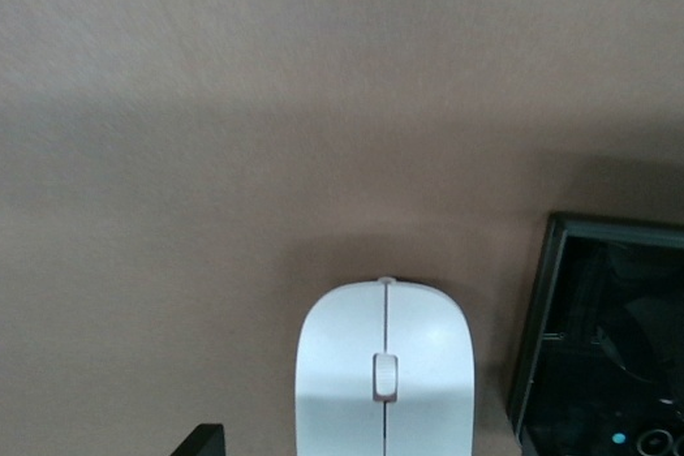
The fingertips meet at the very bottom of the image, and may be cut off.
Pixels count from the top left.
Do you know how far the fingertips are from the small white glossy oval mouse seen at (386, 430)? 1.4 centimeters
